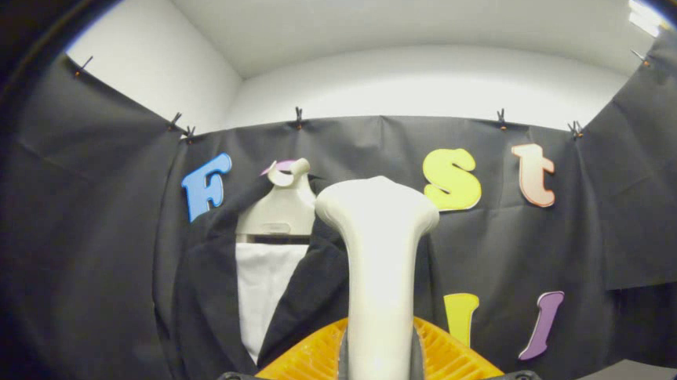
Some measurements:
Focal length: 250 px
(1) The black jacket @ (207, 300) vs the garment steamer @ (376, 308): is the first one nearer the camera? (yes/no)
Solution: No
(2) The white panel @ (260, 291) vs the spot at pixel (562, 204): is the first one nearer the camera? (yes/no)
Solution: Yes
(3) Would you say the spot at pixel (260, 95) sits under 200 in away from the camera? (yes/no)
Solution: Yes
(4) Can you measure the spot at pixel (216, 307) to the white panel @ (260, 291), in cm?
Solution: 7.4 cm
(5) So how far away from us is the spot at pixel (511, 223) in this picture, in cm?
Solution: 64.9 cm
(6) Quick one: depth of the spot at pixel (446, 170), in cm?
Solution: 78.8 cm
